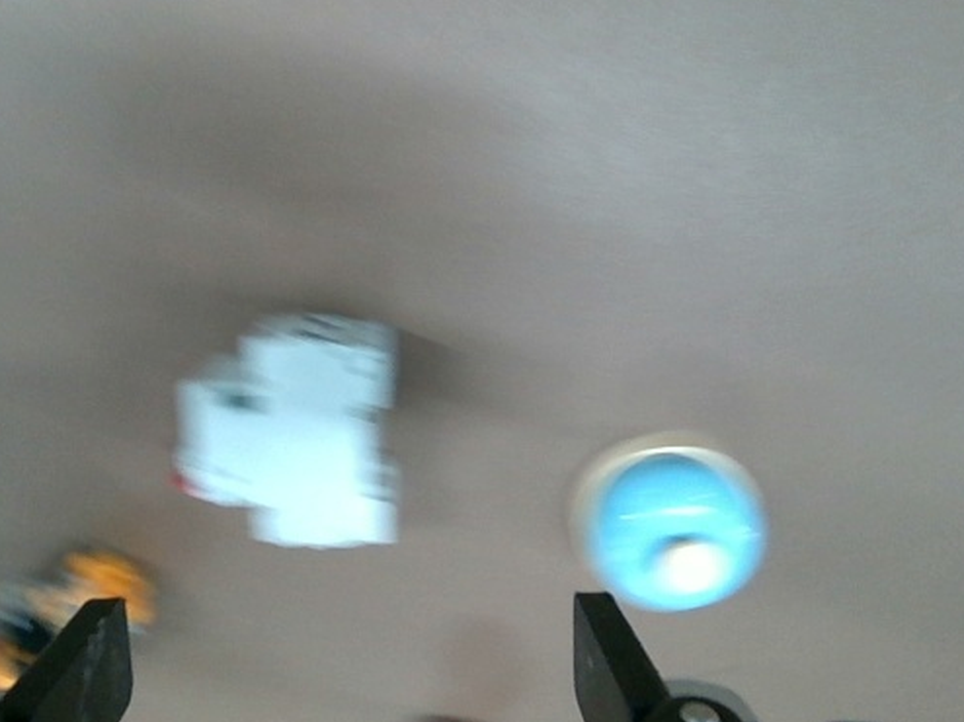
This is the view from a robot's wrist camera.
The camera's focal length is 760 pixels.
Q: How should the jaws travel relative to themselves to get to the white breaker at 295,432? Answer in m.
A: left 0.025, up 0.014, forward 0.100
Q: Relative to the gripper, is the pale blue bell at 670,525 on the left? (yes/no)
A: No.
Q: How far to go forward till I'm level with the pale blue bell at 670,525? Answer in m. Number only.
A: 0.097
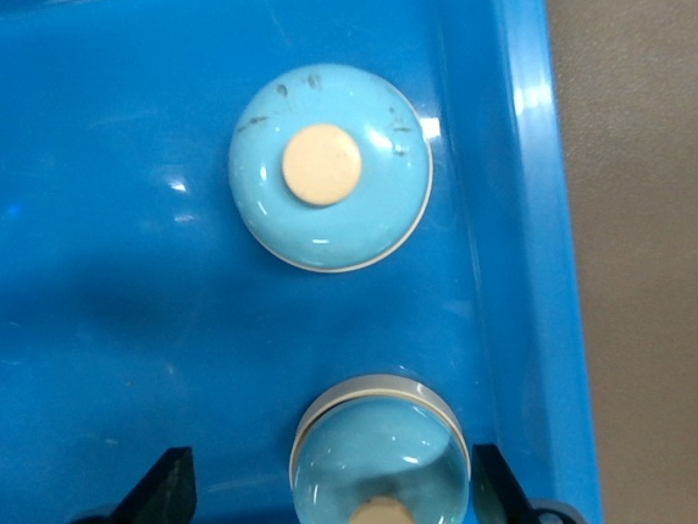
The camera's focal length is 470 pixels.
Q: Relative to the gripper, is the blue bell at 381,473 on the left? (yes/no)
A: No.
